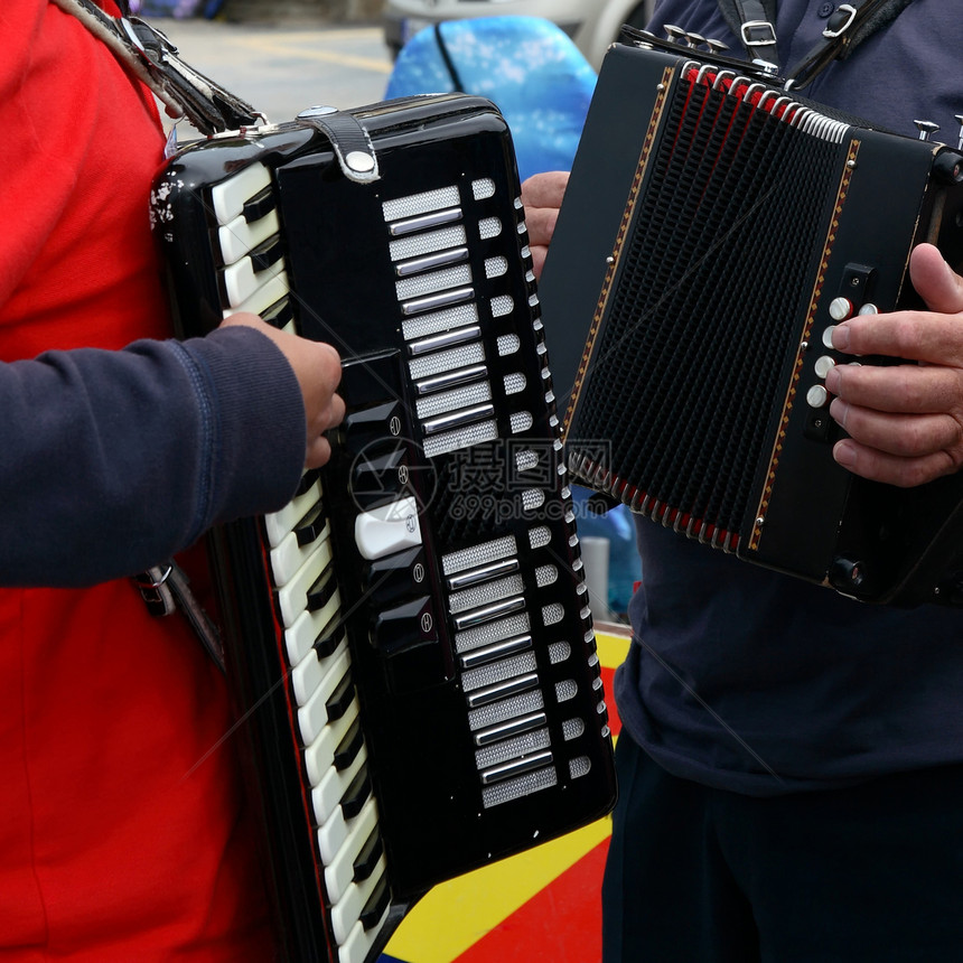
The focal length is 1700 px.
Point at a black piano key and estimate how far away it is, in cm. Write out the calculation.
Pixel: (368, 857)
Edge pixels: (357, 881), (376, 826)
Size in pixels = sqrt((376 - 357)**2 + (881 - 826)**2) = 58 px
True size ~ 5.0 cm
Depth = focal length * true size / size in pixels = 1700 * 5.0 / 58 = 146.6 cm
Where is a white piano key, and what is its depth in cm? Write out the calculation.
Pixel: (349, 851)
Edge pixels: (328, 898), (373, 797)
Size in pixels = sqrt((373 - 328)**2 + (898 - 797)**2) = 111 px
True size ~ 9.4 cm
Depth = focal length * true size / size in pixels = 1700 * 9.4 / 111 = 144.0 cm
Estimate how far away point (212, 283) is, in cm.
133.5
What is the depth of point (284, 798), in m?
1.407
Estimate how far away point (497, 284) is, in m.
1.482
